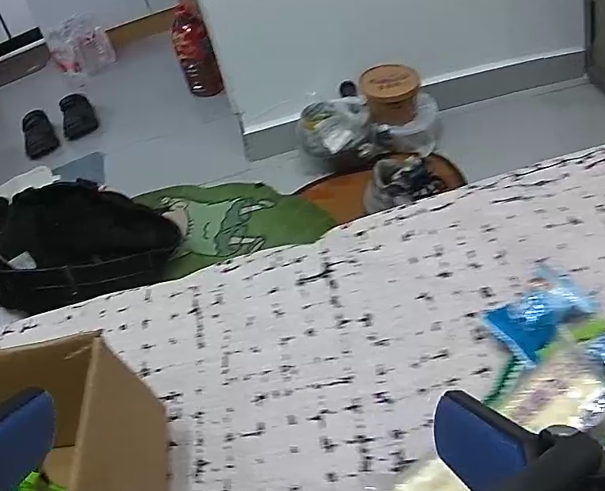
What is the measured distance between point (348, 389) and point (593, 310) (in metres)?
0.157

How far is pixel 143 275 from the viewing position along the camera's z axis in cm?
108.9

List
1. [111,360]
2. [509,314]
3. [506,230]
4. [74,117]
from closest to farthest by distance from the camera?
[111,360]
[509,314]
[506,230]
[74,117]

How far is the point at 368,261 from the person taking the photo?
42.0 cm

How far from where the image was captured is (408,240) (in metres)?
0.430

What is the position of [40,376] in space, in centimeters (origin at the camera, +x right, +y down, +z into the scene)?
(-15.0, 7.6, 31.4)

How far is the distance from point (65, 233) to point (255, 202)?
42.8 centimetres

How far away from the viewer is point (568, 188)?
1.368ft

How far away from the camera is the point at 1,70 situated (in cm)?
264.0

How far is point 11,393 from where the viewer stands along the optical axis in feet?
1.056

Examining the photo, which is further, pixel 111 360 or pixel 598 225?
pixel 598 225

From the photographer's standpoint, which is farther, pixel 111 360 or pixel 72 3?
pixel 72 3

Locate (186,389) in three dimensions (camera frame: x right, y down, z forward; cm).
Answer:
(-7.7, 9.7, 38.6)

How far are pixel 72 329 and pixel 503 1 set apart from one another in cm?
125.6

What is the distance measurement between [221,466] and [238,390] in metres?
0.055

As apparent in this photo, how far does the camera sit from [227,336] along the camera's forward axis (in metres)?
0.409

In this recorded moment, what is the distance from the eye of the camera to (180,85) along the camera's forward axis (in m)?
1.859

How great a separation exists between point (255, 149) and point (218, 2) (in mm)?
374

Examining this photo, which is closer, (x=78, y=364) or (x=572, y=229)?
(x=78, y=364)

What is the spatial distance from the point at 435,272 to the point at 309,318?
9.3 centimetres

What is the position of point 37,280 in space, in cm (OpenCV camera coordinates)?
(-45.7, 6.1, 95.3)

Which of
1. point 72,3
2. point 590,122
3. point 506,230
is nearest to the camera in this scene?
point 506,230

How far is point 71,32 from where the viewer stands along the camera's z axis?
207.6cm
